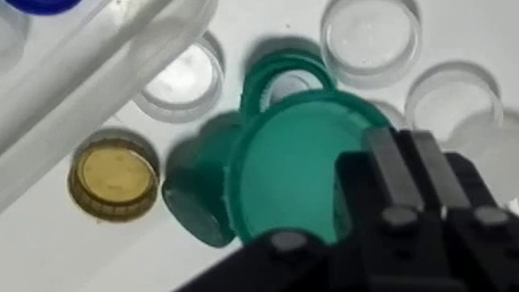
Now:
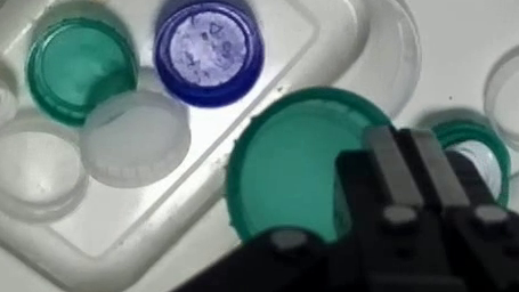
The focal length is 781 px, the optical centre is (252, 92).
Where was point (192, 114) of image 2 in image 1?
[31, 20]
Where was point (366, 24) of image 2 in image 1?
out of view
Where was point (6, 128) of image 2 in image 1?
out of view
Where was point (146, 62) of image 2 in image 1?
out of view
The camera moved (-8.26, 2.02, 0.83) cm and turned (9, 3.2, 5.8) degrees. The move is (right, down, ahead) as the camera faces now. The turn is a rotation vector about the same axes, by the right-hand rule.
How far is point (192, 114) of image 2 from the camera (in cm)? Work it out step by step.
In image 1: (31, 20)
Lens distortion: small
Corrected for the turn = (31, 20) rotated by (-9, -3.2, -5.8) degrees = (-17, 168)
Shift in x = -17 - 192 = -209 px
Pixels from centre = -17 - 252 = -269 px
Depth = (focal length · move right - pixels from centre · move ahead) / shift = (781 · (-8.26) - (-269) · 0.83) / (-209) = (-6451.06 - (-223.27)) / (-209) = -6227.79 / (-209) = 29.8 cm
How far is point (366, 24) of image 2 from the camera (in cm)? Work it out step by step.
In image 1: out of view, so can't triangulate
Estimated depth ≈ 29.8 cm
